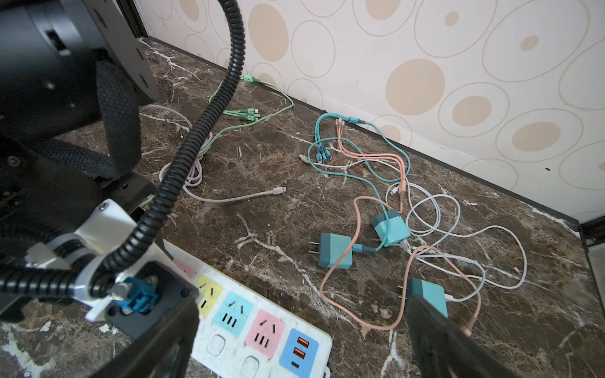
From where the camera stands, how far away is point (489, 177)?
457 mm

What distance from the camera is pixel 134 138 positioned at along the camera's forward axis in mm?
111

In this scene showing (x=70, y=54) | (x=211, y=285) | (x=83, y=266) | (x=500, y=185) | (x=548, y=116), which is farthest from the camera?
(x=500, y=185)

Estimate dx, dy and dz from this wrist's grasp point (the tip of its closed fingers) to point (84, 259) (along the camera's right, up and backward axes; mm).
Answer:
(-121, 13, -23)

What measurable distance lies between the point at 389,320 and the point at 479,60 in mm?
404

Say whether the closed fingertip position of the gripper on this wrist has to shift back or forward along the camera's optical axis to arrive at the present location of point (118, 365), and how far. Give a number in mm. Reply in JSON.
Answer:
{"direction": "back", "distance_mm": 35}

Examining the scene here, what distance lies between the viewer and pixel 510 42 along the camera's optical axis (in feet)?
1.030

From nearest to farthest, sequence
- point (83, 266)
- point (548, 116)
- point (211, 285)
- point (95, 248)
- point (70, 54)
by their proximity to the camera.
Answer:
1. point (70, 54)
2. point (83, 266)
3. point (95, 248)
4. point (211, 285)
5. point (548, 116)

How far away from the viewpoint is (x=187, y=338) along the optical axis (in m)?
0.087

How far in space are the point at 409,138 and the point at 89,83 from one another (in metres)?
0.524

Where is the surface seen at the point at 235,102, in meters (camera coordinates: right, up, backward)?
(-0.154, 0.181, -0.487)

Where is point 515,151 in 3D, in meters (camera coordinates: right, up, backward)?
(0.410, 0.064, -0.406)

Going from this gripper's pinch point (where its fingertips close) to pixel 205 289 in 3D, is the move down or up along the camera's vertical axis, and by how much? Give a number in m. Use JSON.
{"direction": "down", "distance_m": 0.064}

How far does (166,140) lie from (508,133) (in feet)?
2.112

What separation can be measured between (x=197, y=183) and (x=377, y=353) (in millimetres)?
349

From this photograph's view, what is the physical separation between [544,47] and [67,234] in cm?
56.2

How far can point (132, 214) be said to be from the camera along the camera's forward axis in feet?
0.549

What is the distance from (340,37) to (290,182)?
28.8 centimetres

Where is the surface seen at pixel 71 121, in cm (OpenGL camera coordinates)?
(-11.0, 2.9, -10.0)

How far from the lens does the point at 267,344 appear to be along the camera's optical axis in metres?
0.231

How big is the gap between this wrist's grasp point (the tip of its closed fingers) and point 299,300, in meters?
0.211

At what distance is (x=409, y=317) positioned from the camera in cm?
9.1

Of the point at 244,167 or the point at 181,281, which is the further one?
the point at 244,167

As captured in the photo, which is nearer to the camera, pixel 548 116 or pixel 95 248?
pixel 95 248

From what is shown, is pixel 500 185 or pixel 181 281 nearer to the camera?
pixel 181 281

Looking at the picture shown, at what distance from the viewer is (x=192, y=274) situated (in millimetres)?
259

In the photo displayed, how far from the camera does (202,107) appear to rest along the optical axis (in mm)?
467
